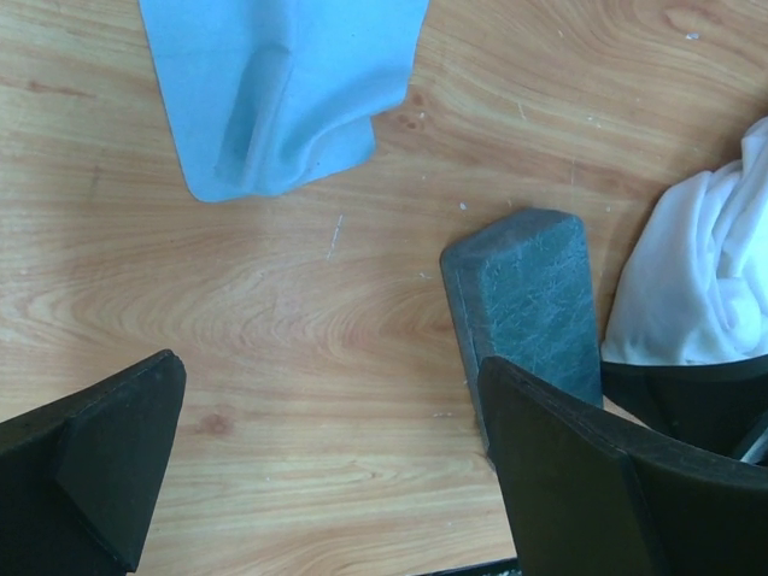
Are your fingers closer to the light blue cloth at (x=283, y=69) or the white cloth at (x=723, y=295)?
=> the light blue cloth
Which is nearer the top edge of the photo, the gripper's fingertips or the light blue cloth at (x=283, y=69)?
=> the light blue cloth at (x=283, y=69)
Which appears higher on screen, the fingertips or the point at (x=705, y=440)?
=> the fingertips
